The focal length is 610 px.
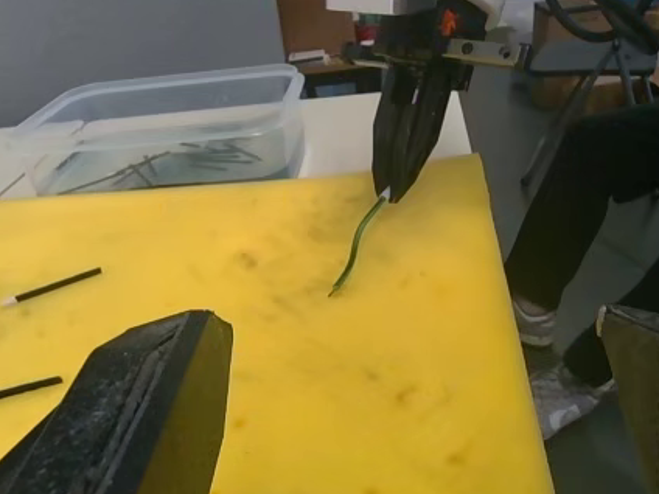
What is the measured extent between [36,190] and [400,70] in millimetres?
307

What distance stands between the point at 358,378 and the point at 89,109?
1.369ft

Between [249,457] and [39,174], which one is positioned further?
[39,174]

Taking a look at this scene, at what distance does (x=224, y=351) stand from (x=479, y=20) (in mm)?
262

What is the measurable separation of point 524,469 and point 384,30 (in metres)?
0.207

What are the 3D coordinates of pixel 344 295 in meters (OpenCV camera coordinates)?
(0.007, 0.025, 0.303)

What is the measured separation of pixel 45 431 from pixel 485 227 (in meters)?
0.301

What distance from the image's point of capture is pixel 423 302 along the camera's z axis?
291mm

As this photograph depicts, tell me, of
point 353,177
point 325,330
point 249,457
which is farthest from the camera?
point 353,177

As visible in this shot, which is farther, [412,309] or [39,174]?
[39,174]

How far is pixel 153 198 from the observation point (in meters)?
0.438

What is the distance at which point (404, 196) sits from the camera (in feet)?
1.256

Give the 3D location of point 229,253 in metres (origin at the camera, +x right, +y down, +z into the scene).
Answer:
(-0.056, 0.005, 0.351)

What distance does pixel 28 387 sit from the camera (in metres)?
0.273

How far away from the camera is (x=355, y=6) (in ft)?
0.915

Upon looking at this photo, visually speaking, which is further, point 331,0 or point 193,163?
point 193,163

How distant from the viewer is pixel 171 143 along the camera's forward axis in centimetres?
44.9

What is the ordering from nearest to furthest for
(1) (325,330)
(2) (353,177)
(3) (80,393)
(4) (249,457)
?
(3) (80,393), (4) (249,457), (1) (325,330), (2) (353,177)

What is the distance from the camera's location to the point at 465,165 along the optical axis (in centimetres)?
40.6

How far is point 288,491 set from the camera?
0.687ft

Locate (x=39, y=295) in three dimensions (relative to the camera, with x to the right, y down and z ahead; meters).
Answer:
(-0.157, 0.027, 0.340)

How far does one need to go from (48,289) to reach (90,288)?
0.024 meters

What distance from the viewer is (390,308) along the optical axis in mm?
290
